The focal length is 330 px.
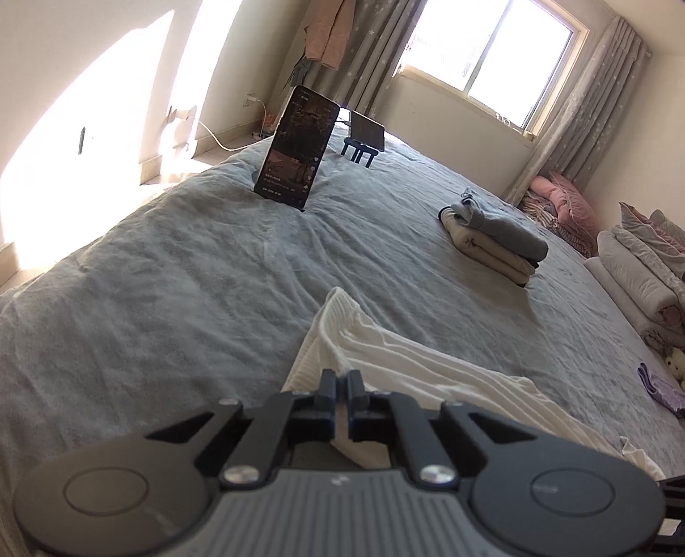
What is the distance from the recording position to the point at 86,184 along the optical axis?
81.8 centimetres

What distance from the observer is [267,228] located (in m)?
0.34

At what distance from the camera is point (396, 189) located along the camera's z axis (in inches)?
29.61

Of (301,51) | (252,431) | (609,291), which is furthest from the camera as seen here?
(301,51)

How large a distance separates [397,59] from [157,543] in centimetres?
263.2

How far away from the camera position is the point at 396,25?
1.90m

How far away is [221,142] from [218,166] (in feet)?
5.52

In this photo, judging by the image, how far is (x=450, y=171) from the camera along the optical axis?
5.044ft

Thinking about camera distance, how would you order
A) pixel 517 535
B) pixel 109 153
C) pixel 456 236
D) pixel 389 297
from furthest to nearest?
pixel 109 153, pixel 456 236, pixel 389 297, pixel 517 535

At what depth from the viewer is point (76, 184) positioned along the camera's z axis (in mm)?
766

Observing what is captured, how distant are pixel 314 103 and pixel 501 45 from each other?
2752 mm

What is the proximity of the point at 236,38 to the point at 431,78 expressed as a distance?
61.28 inches

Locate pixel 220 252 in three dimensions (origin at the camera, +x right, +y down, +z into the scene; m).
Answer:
(-0.104, -0.023, 0.274)

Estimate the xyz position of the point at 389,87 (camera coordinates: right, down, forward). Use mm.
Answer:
(362, -1472, 2259)

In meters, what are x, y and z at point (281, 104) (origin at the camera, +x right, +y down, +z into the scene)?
(-0.445, -1.303, 2.233)

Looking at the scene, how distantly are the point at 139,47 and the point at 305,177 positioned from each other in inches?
35.06

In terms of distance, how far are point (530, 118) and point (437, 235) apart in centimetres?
267.1

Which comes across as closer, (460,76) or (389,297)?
(389,297)

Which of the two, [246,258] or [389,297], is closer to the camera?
[246,258]

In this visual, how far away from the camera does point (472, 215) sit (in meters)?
0.56

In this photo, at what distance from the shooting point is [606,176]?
2148 millimetres

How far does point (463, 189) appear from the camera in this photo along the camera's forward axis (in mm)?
1259

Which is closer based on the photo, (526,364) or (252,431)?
(252,431)
